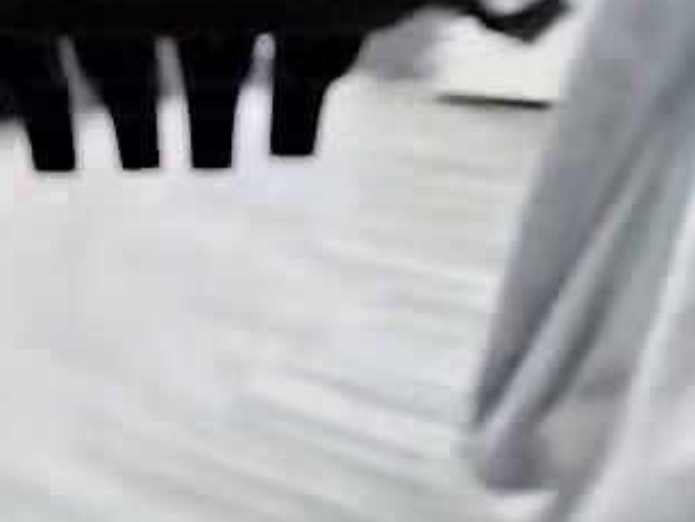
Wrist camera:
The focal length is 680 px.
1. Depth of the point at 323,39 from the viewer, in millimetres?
about 84 mm
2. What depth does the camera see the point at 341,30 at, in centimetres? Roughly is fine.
about 8 cm
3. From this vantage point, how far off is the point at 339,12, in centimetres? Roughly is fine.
about 8 cm
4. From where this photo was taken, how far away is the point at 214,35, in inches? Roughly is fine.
about 3 in
